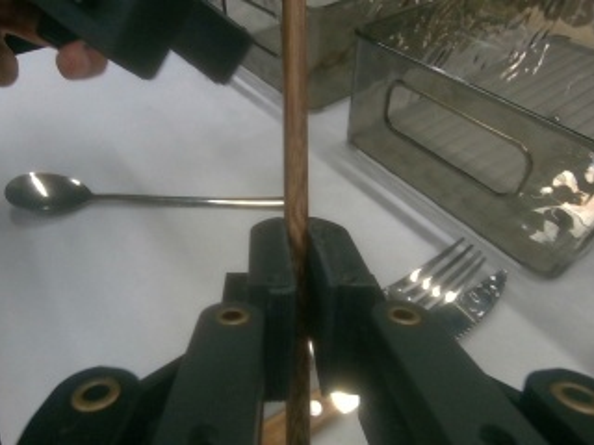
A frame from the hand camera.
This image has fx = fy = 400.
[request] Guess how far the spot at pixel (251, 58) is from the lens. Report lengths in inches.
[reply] 13.3 inches
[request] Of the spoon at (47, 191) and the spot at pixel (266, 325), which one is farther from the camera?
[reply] the spoon at (47, 191)
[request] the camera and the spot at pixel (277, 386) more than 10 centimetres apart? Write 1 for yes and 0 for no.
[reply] 0
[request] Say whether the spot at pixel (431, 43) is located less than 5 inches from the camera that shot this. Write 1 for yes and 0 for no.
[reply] 0
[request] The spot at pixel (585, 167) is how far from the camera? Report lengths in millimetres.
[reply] 167 millimetres
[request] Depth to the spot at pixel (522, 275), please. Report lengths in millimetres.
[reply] 213 millimetres
